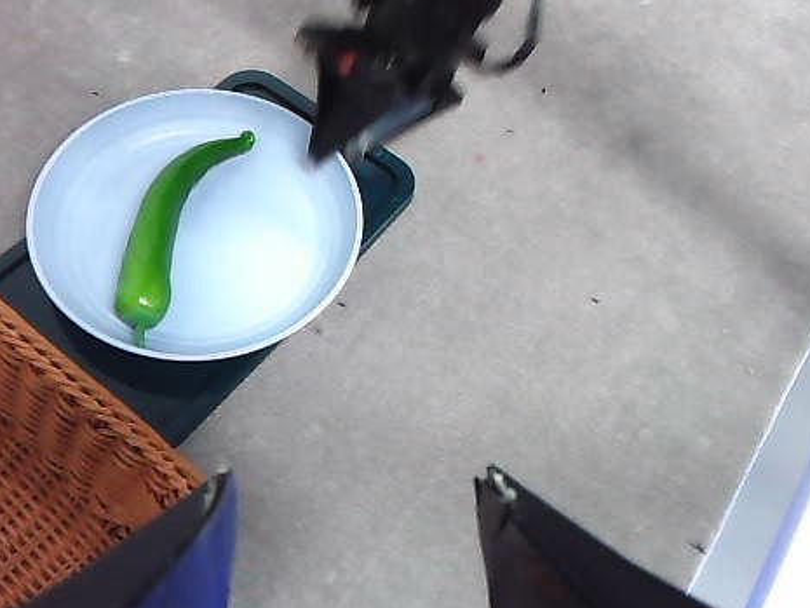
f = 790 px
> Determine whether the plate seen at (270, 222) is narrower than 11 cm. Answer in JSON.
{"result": false}
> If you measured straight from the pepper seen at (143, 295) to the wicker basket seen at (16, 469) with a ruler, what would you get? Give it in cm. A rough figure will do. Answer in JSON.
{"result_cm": 12}
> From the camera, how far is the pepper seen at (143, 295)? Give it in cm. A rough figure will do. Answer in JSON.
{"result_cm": 46}
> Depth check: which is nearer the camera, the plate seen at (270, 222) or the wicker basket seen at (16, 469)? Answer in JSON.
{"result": "wicker basket"}
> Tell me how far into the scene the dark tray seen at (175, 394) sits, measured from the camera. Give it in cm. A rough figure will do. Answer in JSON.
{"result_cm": 46}
